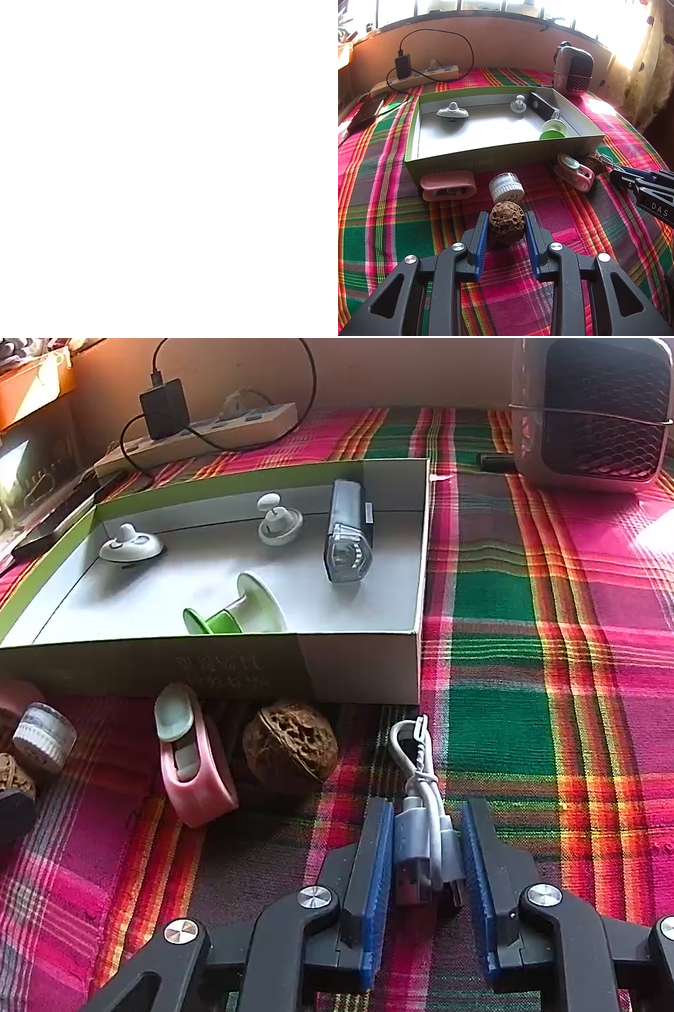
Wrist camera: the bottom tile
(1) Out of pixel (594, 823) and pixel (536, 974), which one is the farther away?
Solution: pixel (594, 823)
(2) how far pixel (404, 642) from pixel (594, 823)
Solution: 83 mm
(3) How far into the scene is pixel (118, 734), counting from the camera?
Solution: 170 mm
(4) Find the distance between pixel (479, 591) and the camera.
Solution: 193 mm
